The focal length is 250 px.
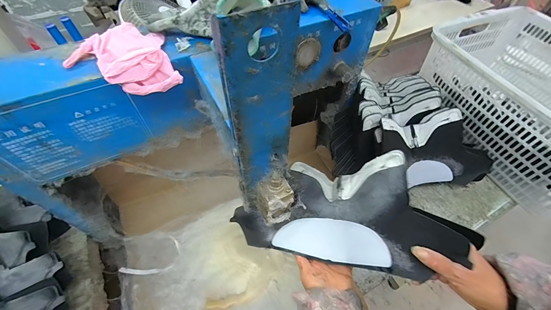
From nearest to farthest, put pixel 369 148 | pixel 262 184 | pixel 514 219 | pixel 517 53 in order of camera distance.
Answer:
pixel 262 184
pixel 369 148
pixel 517 53
pixel 514 219

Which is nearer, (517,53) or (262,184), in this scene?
(262,184)

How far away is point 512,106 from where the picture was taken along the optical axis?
568 millimetres

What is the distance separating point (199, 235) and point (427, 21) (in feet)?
4.151

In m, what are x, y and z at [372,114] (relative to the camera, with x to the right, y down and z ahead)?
(0.225, -0.095, 0.583)

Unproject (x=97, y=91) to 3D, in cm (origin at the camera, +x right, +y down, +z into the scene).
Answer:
(-23.8, -8.5, 33.8)

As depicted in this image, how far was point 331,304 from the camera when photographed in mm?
342

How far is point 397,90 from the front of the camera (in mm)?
684

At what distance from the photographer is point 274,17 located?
16.7 centimetres

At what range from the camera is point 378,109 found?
23.38 inches

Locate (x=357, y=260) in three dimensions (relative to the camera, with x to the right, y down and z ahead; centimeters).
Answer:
(12.6, 16.1, 38.6)

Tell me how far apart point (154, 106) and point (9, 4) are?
90.29 inches

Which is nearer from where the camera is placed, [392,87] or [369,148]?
[369,148]

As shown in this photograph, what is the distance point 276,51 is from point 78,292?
59.3 centimetres

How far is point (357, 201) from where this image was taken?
0.432 meters

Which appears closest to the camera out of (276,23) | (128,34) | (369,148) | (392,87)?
(276,23)

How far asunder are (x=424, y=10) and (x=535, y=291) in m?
1.305

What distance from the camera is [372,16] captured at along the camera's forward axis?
0.465 meters

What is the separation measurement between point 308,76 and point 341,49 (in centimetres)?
8.5

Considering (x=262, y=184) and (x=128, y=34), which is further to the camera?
(x=128, y=34)

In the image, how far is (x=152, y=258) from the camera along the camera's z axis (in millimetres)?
616

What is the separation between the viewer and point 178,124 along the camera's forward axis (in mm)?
442

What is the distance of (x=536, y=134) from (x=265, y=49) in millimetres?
683
